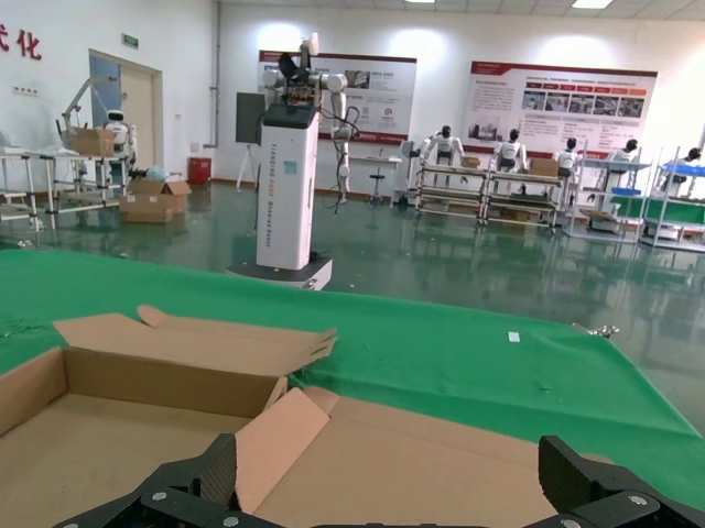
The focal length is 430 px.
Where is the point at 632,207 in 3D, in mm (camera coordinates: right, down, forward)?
(3535, -756, 5437)

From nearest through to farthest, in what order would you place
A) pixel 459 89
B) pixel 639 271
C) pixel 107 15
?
1. pixel 639 271
2. pixel 107 15
3. pixel 459 89

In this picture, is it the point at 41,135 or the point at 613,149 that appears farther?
the point at 613,149

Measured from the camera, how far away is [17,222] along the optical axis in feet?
13.61

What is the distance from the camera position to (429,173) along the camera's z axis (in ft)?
20.08

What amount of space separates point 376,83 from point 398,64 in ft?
1.33

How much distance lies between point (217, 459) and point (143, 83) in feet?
22.79

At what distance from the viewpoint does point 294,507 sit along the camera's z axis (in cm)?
32.3

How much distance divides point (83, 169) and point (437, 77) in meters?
4.83

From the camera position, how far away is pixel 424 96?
6330 mm

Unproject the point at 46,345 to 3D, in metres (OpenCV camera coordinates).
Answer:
(-0.402, 0.104, 0.557)

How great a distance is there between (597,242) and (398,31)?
158.28 inches

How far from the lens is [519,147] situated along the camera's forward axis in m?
5.84

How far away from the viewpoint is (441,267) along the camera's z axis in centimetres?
393.1

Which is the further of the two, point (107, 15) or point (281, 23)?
point (281, 23)

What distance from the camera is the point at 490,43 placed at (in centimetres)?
603.8

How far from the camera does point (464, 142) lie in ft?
20.93

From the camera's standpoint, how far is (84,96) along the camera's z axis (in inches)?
199.37

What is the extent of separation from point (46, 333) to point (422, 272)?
3.31m

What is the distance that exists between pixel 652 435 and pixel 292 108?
244.6 centimetres

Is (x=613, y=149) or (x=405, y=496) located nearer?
(x=405, y=496)

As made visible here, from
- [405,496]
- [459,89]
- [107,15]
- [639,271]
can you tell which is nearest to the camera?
[405,496]

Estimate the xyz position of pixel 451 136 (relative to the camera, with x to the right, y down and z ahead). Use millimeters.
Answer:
(1370, -1851, 6138)
